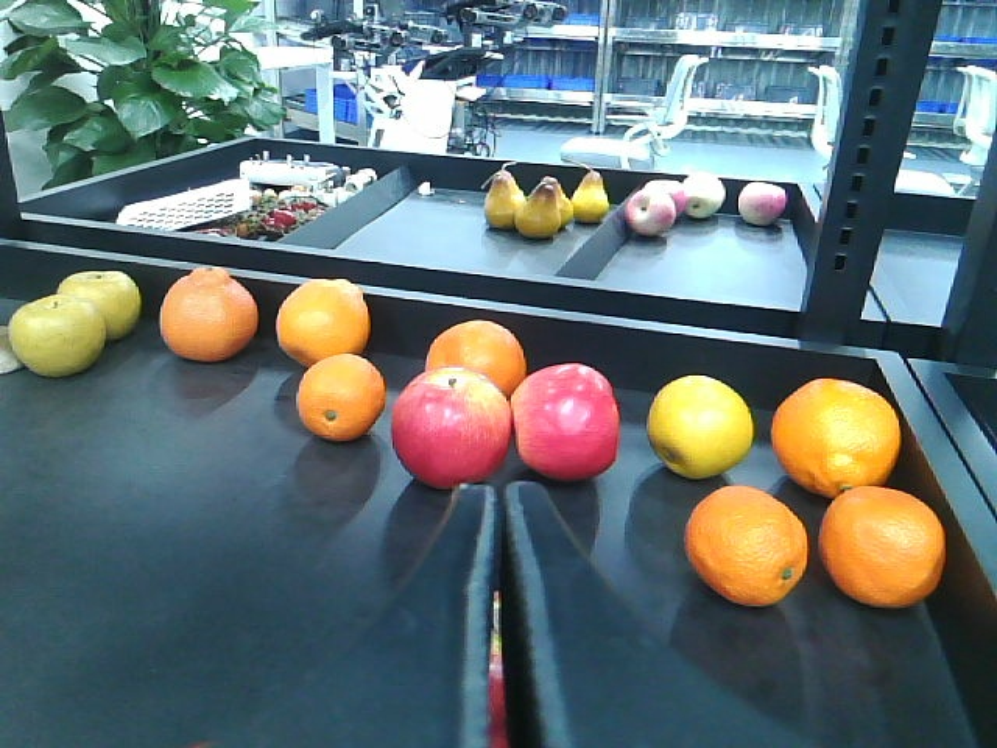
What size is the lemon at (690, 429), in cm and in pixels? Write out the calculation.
Physical size ≈ 8.1 cm
Endpoints: (653, 448), (745, 402)
Apparent size = √((745 - 653)² + (448 - 402)²) = 103 px
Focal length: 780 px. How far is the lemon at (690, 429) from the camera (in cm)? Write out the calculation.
Depth = focal length · physical size / apparent size = 780 · 8.1 / 103 = 61.3 cm
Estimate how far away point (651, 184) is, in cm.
140.8
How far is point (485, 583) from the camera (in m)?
0.090
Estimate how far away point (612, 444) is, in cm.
59.8
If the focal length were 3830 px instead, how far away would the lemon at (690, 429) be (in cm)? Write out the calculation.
Depth = focal length · physical size / apparent size = 3830 · 8.1 / 103 = 301.2 cm
